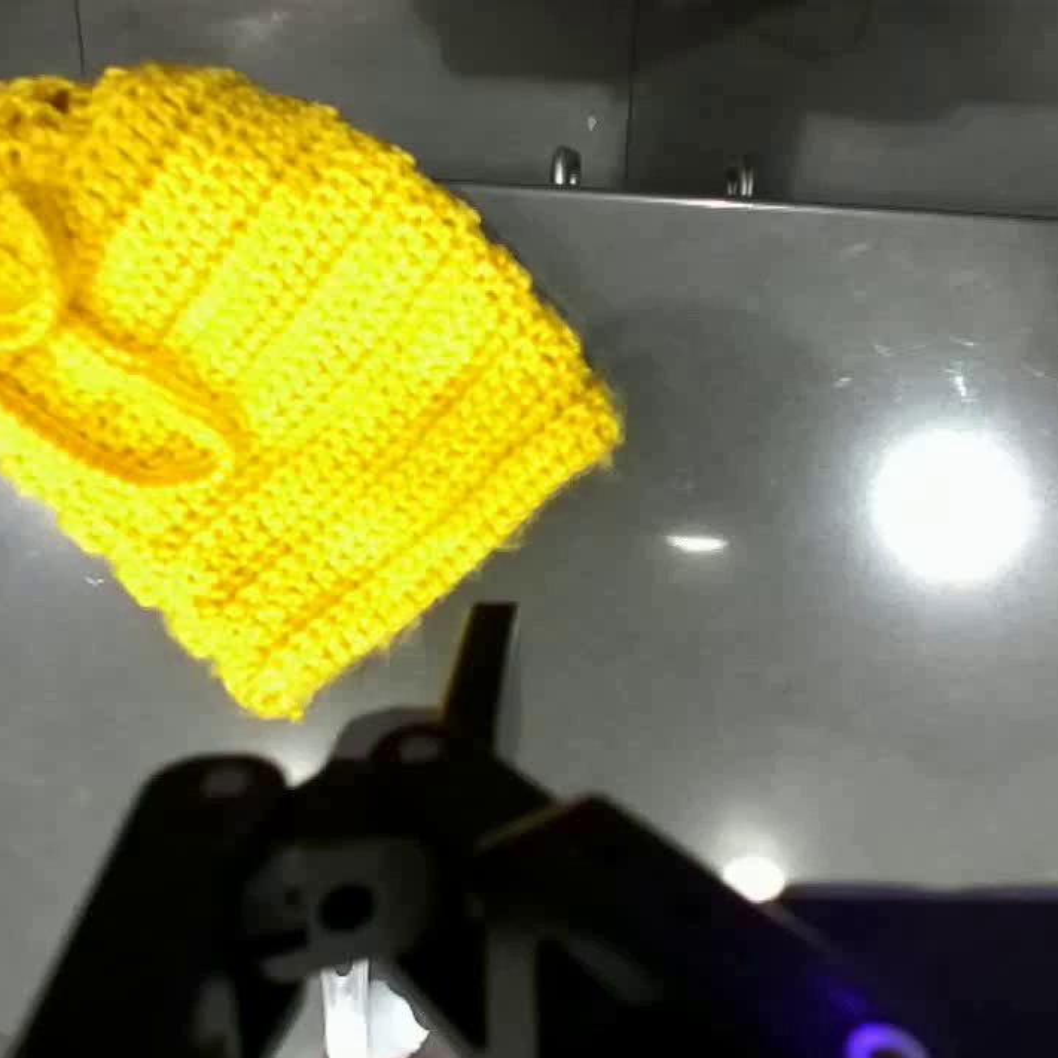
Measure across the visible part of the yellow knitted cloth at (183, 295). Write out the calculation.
Real span ~ 15.9 cm
Endpoints: (24, 494), (331, 111)
Span in pixels = sqrt((331 - 24)**2 + (494 - 111)**2) = 491 px
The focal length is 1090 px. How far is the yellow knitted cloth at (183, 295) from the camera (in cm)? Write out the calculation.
Distance from the camera = focal length * real span / span in pixels = 1090 * 15.9 / 491 = 35.3 cm
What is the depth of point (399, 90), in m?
1.204
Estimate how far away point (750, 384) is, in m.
0.362
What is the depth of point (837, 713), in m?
0.400
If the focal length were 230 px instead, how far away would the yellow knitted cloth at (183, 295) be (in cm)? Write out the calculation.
Distance from the camera = focal length * real span / span in pixels = 230 * 15.9 / 491 = 7.4 cm
